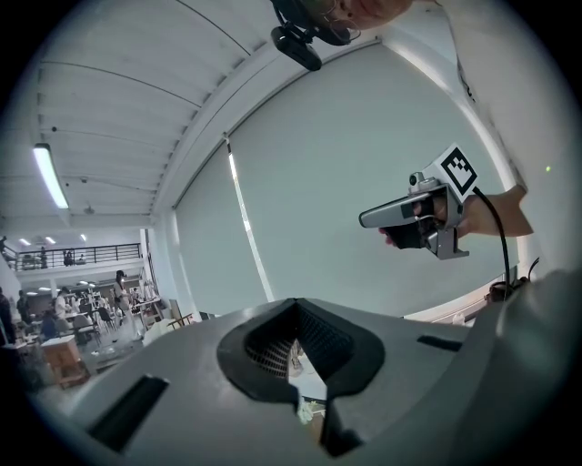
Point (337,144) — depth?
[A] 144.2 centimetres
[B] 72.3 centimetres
[B] 72.3 centimetres

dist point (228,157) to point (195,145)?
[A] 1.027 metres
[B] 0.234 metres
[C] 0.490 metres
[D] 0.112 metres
[C] 0.490 metres

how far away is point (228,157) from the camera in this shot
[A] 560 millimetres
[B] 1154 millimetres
[B] 1154 millimetres

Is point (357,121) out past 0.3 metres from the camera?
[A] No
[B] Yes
[B] Yes

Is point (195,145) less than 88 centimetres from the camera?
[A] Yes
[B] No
[B] No

